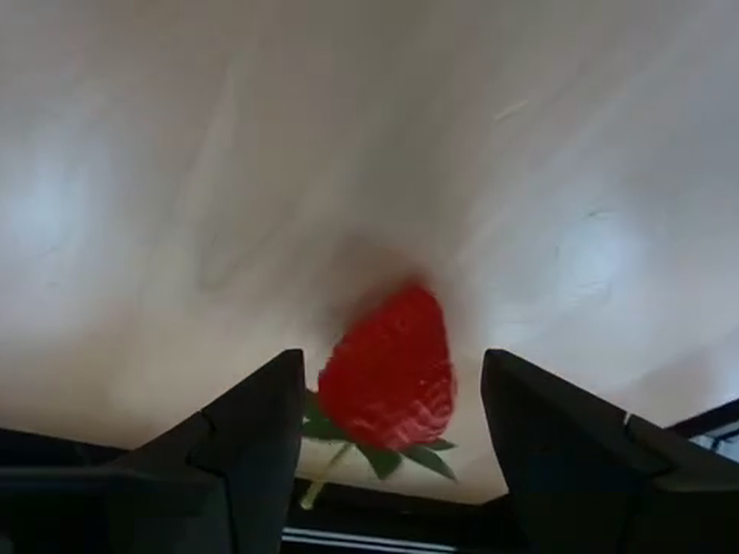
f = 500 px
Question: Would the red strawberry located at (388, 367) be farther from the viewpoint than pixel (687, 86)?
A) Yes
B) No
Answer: A

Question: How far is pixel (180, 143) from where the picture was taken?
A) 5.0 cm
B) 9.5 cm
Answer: B

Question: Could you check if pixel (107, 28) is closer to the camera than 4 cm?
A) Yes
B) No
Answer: B

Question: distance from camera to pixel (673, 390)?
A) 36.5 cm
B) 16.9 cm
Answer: B

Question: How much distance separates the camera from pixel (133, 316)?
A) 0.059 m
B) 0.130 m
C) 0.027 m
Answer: B

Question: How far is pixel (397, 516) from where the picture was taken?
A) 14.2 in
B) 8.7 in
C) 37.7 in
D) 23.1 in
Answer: B

